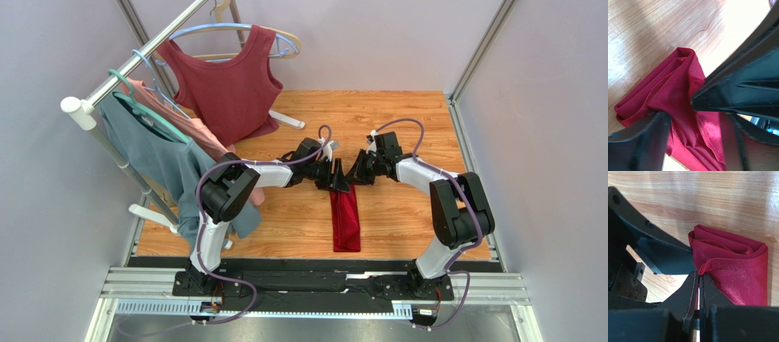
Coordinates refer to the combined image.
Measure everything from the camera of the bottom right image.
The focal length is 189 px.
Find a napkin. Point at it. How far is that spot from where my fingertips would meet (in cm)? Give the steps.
Where the fingertips would meet: pixel (697, 274), depth ≈ 14.9 cm
Napkin: pixel (737, 271), depth ≈ 14.5 cm
Forward = object depth - fingertip depth = 14.5 - 14.9 = -0.4 cm
Right of the fingertips ≈ 3.1 cm
Down from the fingertips ≈ -0.3 cm
Total distance = sqrt(forward^2 + right^2 + down^2) = sqrt((-0.4)^2 + 3.1^2 + (-0.3)^2) = 3.1 cm
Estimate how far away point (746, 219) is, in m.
0.154
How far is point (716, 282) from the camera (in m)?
0.144
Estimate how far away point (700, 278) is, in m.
0.128
